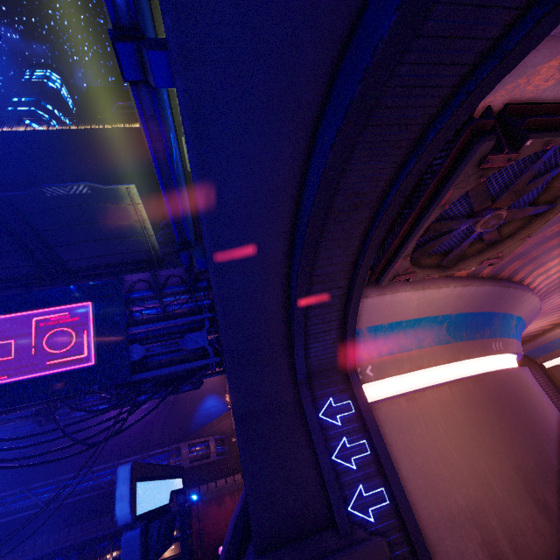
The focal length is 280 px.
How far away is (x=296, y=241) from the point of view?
810 centimetres

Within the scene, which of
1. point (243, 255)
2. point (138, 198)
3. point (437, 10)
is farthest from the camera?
point (138, 198)

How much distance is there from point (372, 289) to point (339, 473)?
6653 mm

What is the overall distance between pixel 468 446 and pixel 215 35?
15336 millimetres

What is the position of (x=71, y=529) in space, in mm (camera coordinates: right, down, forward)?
(-18505, 22151, 24828)

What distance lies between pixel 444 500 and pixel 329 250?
32.9ft

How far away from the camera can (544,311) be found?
27.7 metres

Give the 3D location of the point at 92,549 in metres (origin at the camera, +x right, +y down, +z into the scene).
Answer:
(-16.26, 23.38, 24.25)

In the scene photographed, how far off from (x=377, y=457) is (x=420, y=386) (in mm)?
4552

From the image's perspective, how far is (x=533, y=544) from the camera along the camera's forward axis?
999cm

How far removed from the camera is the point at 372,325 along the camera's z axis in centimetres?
1180

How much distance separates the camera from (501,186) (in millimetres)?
7992

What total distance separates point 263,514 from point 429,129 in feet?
37.5

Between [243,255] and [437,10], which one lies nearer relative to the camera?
[437,10]

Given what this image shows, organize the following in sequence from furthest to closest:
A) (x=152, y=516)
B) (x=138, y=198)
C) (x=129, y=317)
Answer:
(x=129, y=317) > (x=138, y=198) > (x=152, y=516)

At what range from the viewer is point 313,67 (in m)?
4.44

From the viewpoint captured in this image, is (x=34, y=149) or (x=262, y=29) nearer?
(x=262, y=29)

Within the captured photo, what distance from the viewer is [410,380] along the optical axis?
1295 centimetres

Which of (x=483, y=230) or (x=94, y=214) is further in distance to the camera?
(x=94, y=214)

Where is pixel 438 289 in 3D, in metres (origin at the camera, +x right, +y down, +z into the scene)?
(6.83, 0.40, 12.04)

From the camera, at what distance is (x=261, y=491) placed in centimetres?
915

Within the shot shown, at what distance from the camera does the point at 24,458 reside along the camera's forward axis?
10.5 meters

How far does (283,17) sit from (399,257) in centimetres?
683
